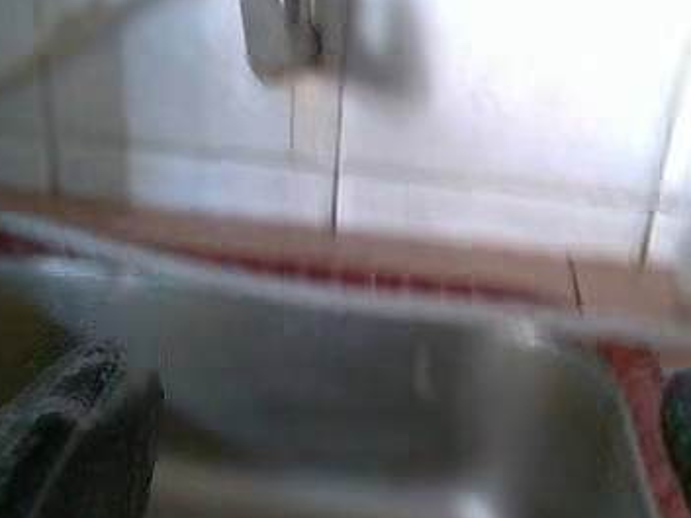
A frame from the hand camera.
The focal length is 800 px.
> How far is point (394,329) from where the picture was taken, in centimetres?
Around 42.4 cm
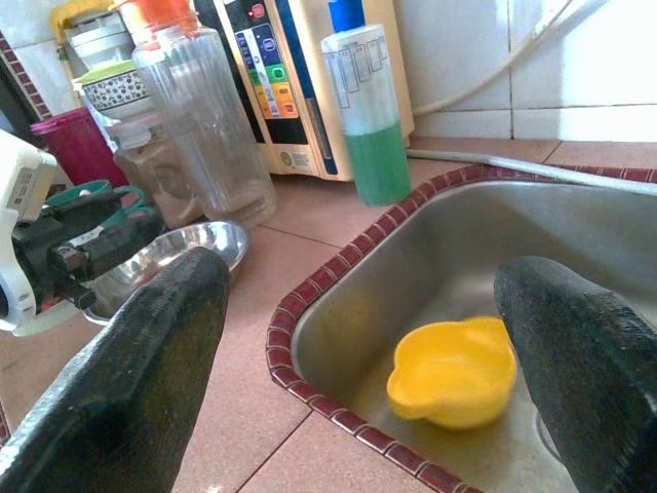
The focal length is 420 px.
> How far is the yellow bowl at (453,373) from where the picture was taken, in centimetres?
Around 38.2 cm
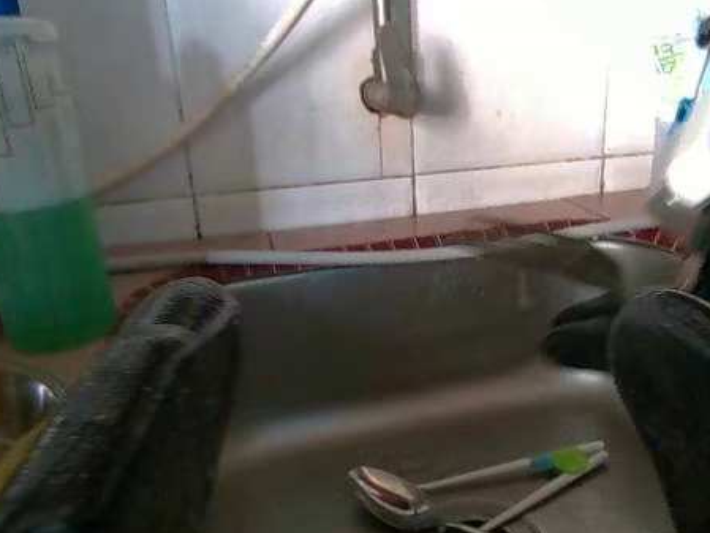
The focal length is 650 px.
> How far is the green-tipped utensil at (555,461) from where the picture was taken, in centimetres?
Around 47.0 cm
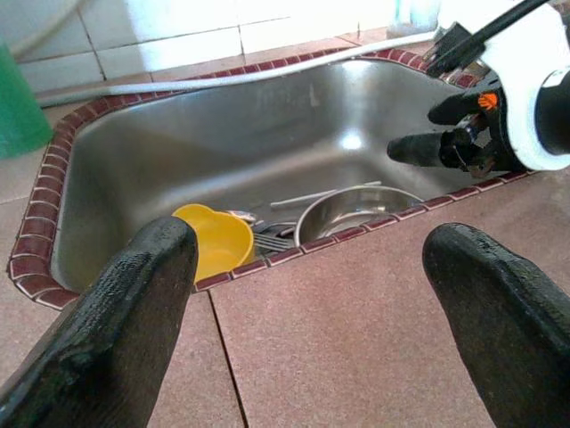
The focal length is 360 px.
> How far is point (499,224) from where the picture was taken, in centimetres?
Around 19.2 cm
